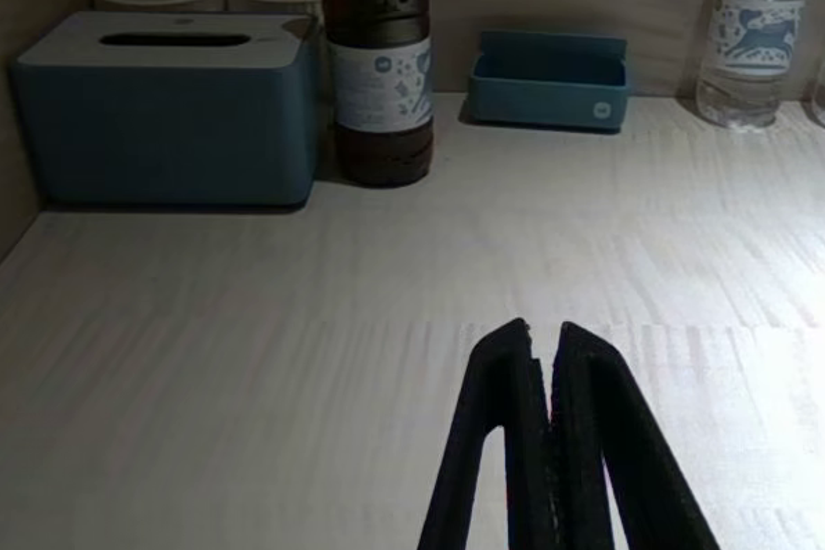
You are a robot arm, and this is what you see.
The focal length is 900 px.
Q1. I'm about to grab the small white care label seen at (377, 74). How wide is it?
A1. 2.3 inches.

